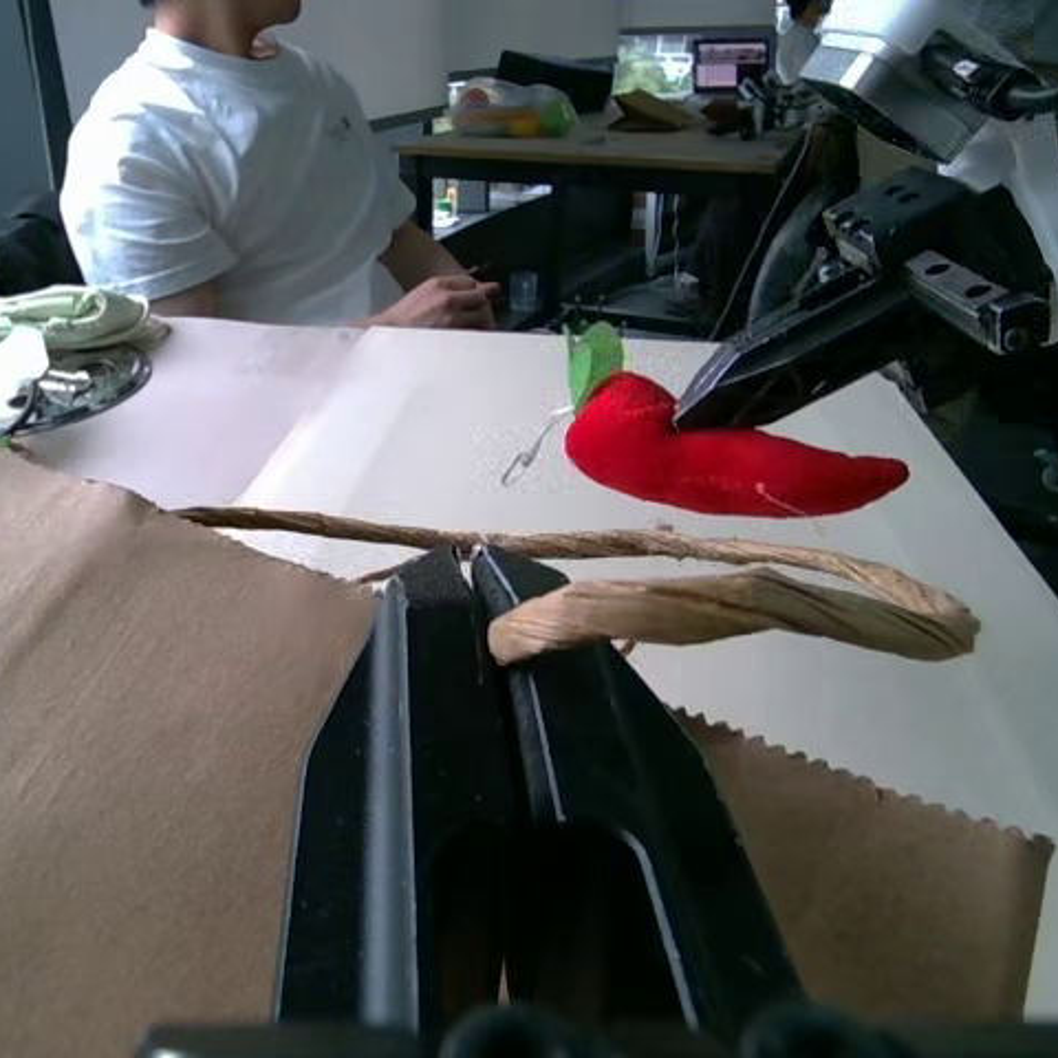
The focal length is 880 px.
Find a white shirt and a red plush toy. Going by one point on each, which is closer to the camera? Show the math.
White shirt: pixel (239, 175), depth ≈ 88.9 cm
Red plush toy: pixel (627, 446), depth ≈ 24.7 cm
Compare the depths: 24.7 < 88.9
Closer: red plush toy
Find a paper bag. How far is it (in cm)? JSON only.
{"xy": [9, 706], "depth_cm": 10.9}
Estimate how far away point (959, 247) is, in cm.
21.9
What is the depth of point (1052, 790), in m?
0.277
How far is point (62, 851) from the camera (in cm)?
9.8
